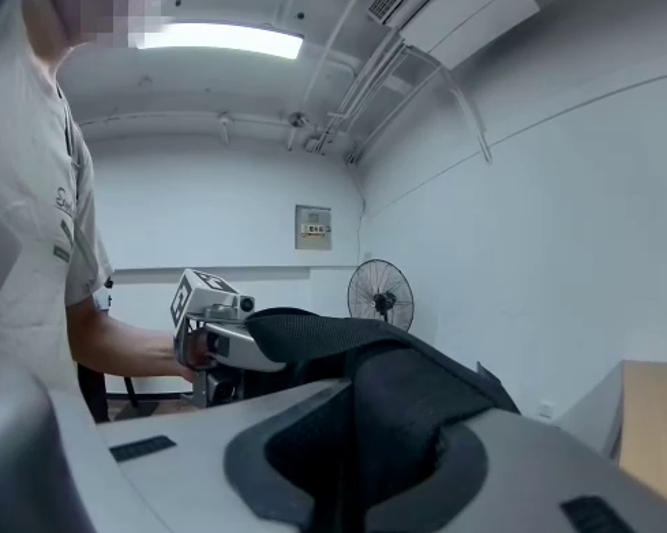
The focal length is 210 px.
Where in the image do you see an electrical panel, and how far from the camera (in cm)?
(313, 226), 256.7 cm

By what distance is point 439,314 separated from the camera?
155.3cm

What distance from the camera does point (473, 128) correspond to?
1188 millimetres

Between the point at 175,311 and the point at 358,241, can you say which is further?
the point at 358,241

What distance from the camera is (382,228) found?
2364mm

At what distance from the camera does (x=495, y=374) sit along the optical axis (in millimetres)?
1032

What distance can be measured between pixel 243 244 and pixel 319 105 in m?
1.789

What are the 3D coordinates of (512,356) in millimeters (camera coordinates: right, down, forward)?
(1119, 567, 942)

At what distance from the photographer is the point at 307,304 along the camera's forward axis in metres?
2.487

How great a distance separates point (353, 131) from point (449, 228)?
182.0cm

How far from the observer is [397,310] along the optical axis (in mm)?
1747

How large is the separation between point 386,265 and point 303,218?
4.229ft

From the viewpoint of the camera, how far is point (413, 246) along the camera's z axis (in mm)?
1874

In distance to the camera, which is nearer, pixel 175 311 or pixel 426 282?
pixel 175 311

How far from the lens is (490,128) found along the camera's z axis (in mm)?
1082

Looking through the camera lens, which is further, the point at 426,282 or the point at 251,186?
the point at 251,186

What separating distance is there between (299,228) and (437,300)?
1.754 metres

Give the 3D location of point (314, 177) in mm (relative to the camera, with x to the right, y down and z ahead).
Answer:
(-267, -1164, 2637)
